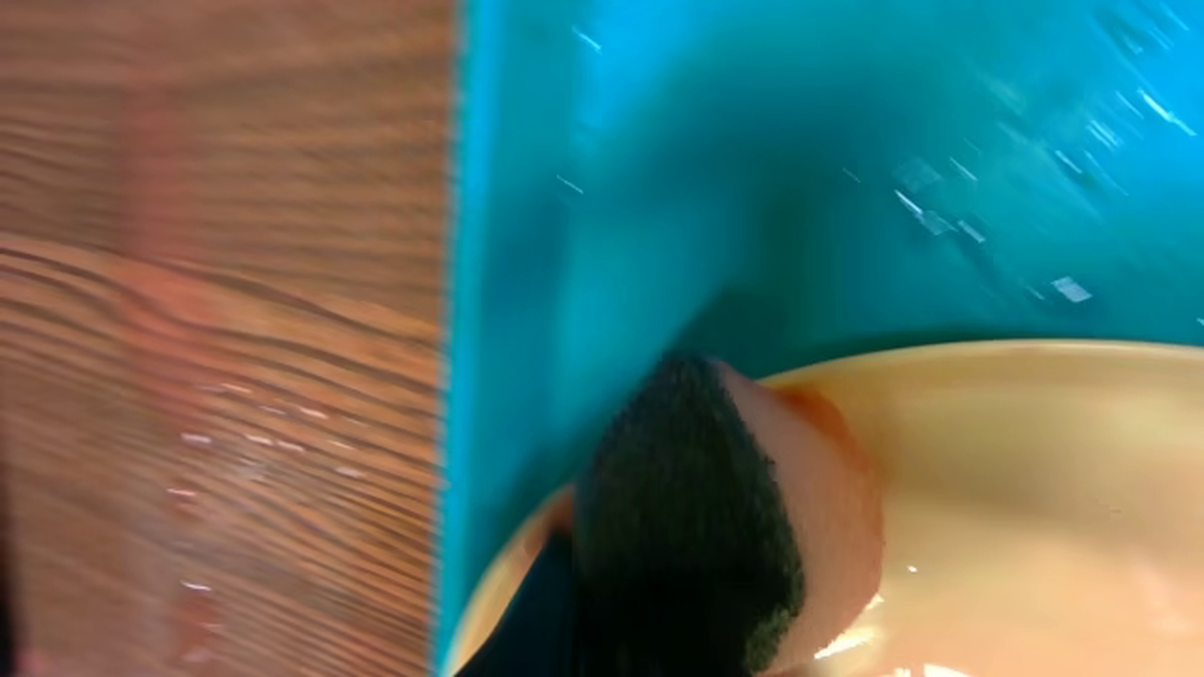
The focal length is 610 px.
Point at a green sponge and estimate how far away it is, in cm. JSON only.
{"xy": [683, 535], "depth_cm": 6.9}
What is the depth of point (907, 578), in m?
0.098
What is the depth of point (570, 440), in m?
0.115
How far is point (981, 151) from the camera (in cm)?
8.5
